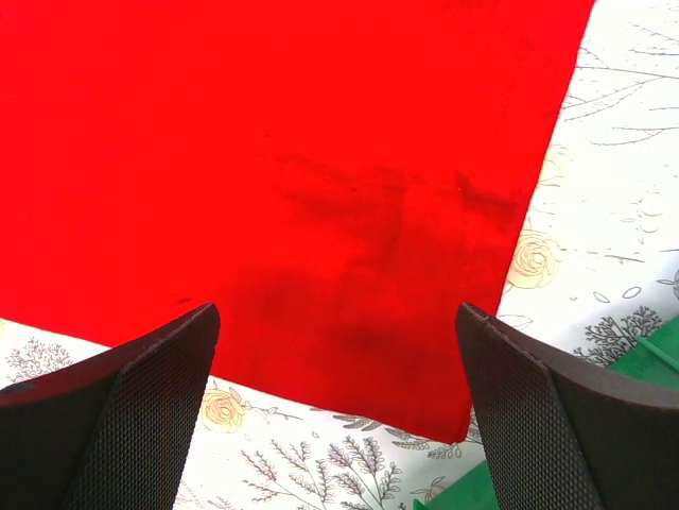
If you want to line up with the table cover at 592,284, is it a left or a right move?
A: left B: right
B

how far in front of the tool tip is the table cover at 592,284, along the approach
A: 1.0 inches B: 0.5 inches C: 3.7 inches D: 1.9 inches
A

